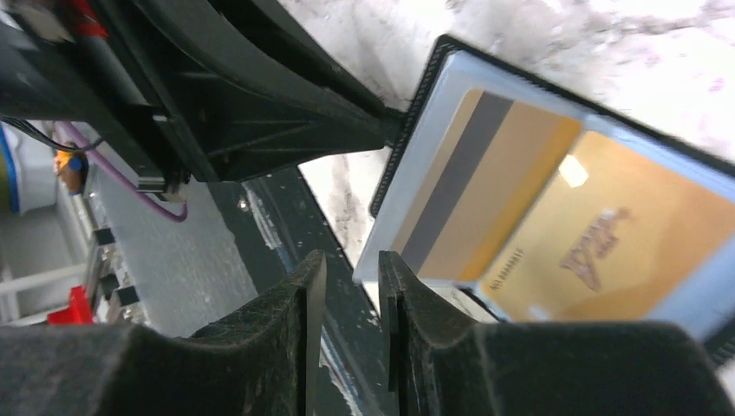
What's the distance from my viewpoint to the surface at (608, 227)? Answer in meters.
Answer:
0.138 meters.
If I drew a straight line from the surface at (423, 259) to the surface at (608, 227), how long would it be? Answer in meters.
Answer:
0.071 meters.
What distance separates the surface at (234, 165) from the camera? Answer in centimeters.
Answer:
16.6 centimeters.
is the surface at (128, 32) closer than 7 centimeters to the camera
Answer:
No.
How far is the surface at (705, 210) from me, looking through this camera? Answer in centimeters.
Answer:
11.9 centimeters.
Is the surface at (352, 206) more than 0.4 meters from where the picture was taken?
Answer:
No.
